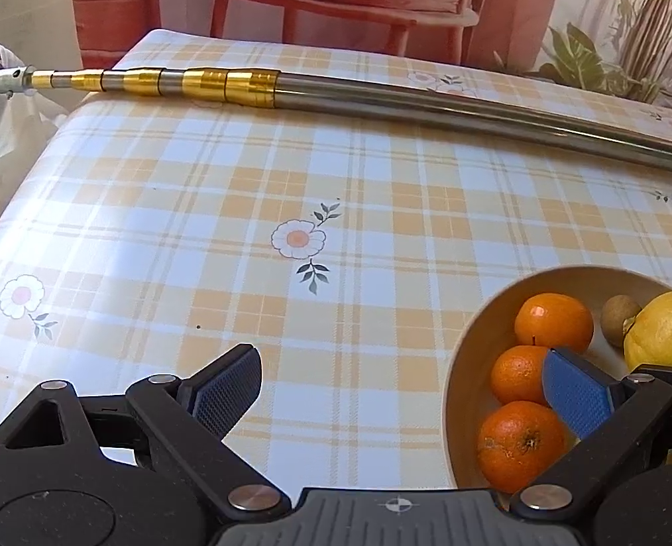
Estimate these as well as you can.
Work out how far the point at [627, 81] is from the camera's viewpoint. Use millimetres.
686 mm
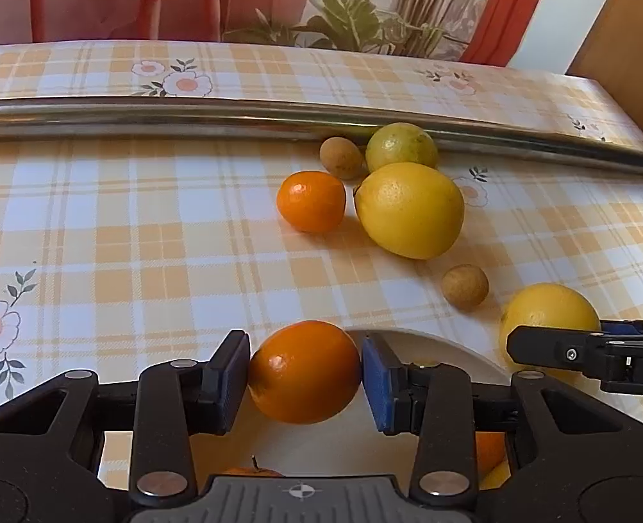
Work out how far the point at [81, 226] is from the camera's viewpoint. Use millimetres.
242 mm
